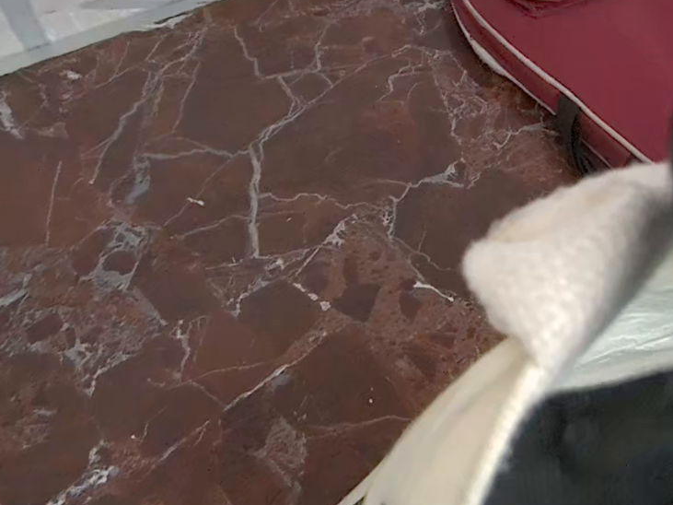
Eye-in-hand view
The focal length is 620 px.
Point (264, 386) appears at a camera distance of thirty-eight centimetres.
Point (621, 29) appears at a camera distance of forty-three centimetres.
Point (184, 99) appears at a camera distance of forty-six centimetres.
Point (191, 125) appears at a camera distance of forty-five centimetres.
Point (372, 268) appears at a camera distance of forty centimetres.
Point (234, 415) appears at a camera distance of thirty-seven centimetres.
